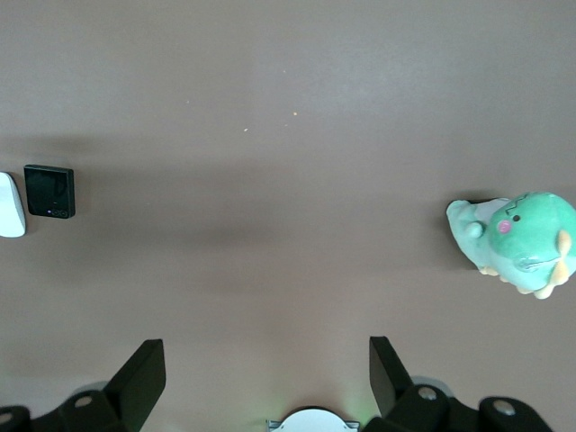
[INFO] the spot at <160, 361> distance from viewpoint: 5.8 inches
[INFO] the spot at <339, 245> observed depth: 23.3 inches
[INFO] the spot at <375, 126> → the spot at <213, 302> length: 16.2 inches
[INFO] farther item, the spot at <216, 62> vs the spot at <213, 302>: the spot at <213, 302>
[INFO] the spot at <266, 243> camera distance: 23.5 inches
